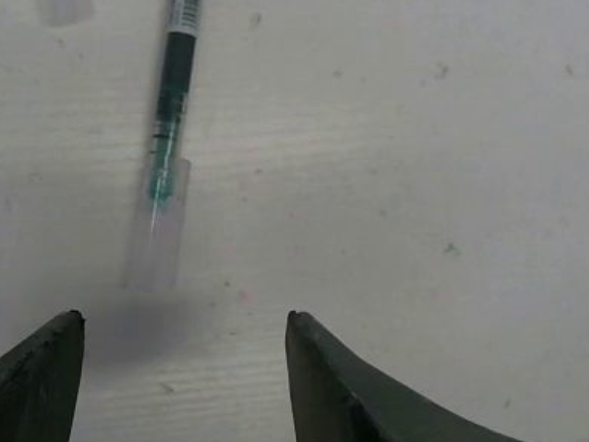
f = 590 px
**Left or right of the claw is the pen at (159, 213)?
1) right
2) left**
2

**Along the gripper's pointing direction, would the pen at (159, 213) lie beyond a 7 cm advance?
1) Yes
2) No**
2

